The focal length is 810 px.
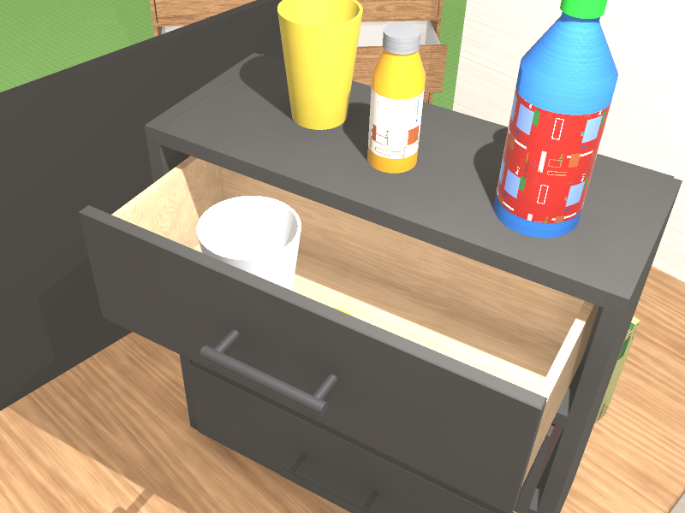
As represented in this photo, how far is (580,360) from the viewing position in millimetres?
732

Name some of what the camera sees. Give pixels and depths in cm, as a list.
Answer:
- cup (319, 58): 70.1 cm
- bottle (556, 124): 57.5 cm

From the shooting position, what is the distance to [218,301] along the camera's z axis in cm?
64.9

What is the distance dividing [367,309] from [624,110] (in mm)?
739

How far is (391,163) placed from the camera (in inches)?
27.50

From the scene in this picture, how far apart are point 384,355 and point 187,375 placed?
0.457 m

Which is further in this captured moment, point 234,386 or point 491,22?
point 491,22

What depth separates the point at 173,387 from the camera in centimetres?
109.4

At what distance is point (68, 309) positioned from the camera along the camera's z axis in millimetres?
1425

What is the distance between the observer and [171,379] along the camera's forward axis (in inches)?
43.53

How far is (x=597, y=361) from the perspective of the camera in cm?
63.5

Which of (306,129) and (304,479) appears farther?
(304,479)

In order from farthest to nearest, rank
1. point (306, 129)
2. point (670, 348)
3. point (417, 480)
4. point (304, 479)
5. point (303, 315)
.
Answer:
point (670, 348) > point (304, 479) > point (417, 480) > point (306, 129) > point (303, 315)

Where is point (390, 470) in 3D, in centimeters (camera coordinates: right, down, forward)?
(5.0, 22.6, 84.8)

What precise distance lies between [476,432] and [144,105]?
37.28 inches

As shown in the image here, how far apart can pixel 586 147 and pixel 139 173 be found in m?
0.967

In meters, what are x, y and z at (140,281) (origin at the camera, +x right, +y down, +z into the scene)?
(-0.173, 0.022, 0.692)

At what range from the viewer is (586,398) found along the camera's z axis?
0.664 meters
